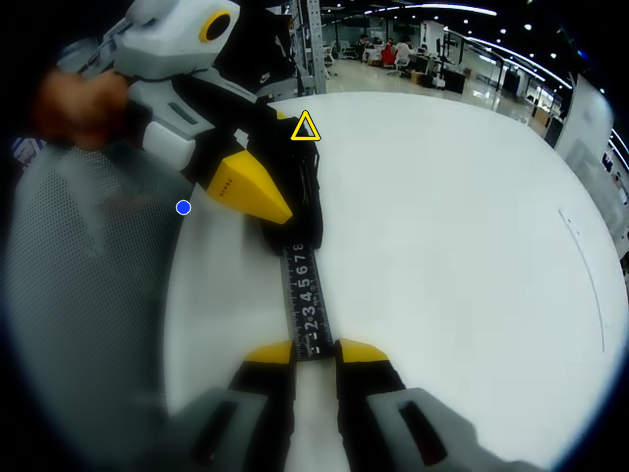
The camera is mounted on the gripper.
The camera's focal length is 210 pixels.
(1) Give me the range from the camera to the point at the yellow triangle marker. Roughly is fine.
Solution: 30 centimeters
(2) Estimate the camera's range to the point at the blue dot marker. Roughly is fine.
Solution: 22 centimeters
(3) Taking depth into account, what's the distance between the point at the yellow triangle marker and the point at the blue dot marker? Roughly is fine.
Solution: 22 centimeters
